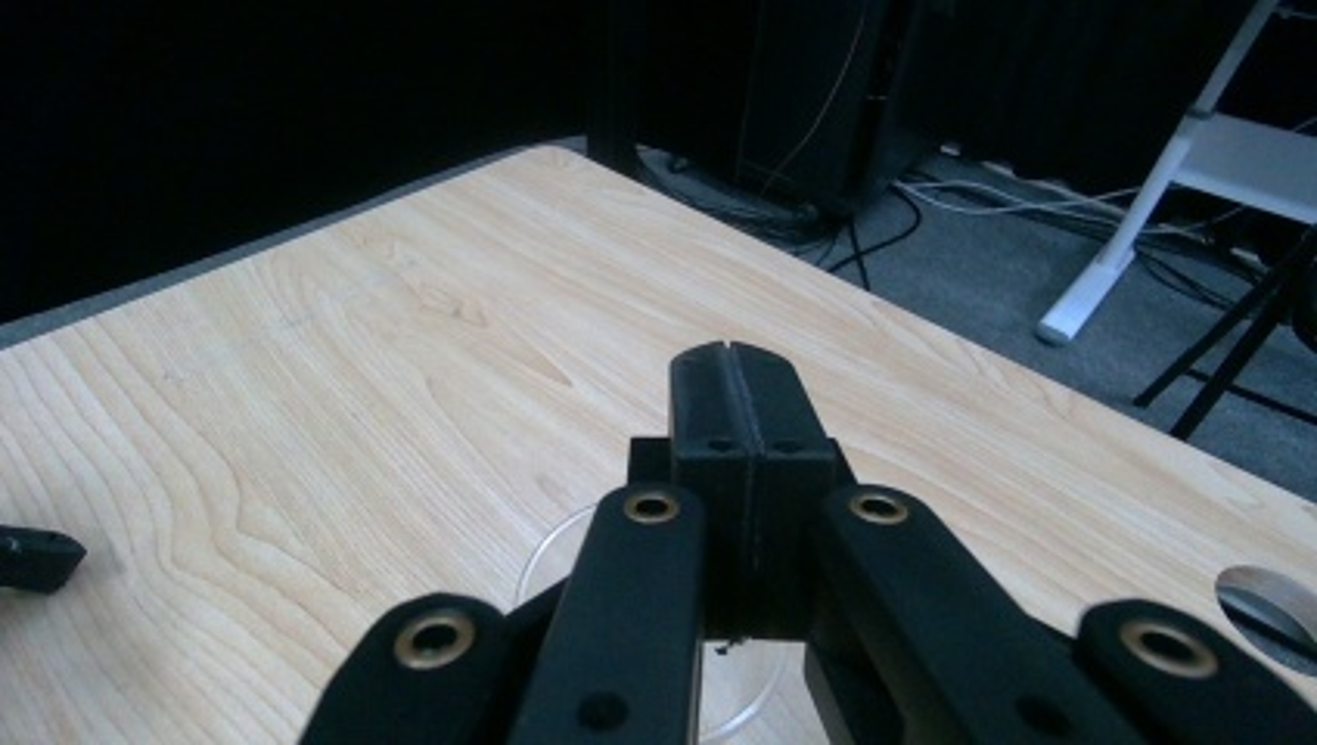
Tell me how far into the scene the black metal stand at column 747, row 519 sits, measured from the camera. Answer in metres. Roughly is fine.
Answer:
Approximately 0.10 metres
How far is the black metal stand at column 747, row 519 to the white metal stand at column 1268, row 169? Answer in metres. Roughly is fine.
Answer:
Approximately 1.77 metres
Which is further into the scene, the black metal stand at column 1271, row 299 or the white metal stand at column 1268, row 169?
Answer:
The white metal stand
